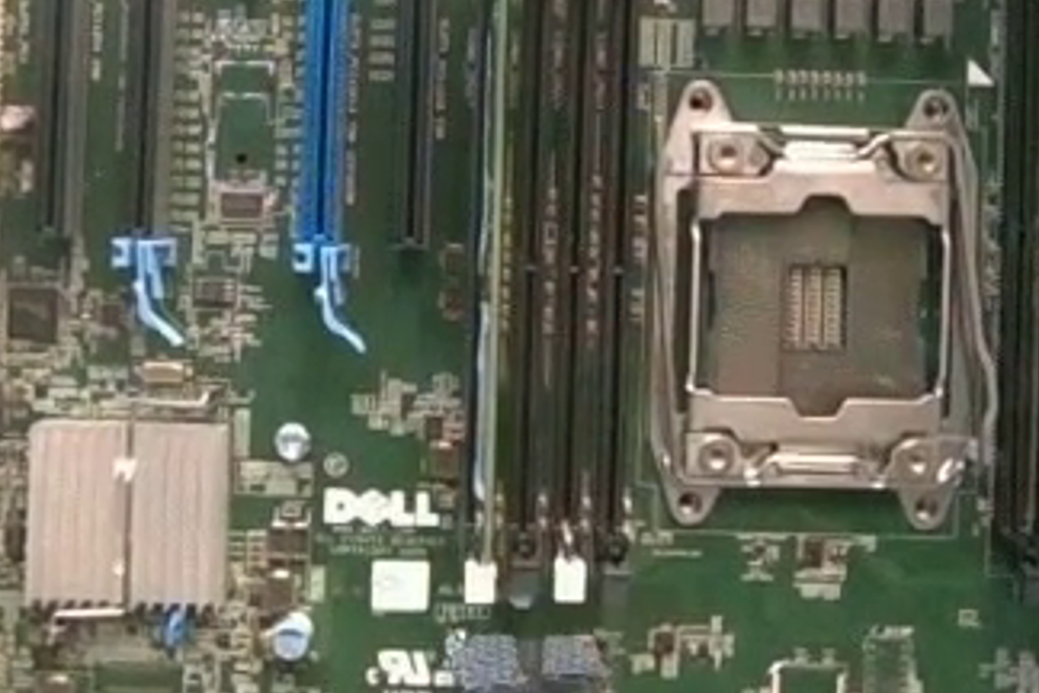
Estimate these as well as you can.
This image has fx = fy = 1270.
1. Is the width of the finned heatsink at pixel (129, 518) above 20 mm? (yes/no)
yes
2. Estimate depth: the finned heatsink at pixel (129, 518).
Roughly 28.8 cm from the viewpoint.
